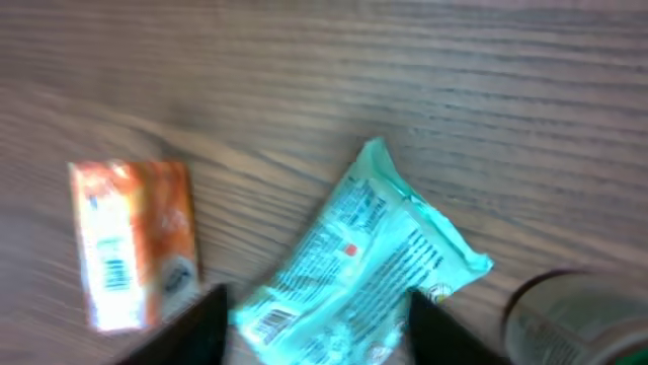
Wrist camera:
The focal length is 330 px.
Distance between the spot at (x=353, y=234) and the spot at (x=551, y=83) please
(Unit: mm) Roughly 121 mm.
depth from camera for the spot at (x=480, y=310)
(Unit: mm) Approximately 170 mm.
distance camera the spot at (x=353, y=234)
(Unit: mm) About 148 mm from the camera.
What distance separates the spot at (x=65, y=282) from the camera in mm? Around 204 mm.
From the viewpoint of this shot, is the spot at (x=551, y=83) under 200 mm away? yes
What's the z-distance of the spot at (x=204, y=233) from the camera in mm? 188 mm or so.
